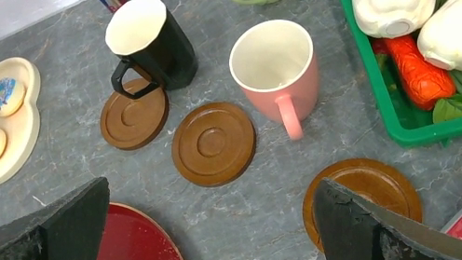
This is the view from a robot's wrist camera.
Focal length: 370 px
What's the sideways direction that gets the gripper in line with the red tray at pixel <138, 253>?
left
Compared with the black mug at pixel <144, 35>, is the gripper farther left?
No
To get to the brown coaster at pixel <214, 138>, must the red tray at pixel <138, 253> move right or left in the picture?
right
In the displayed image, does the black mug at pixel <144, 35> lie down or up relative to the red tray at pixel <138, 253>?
up
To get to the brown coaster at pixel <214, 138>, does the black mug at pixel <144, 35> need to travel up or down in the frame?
down
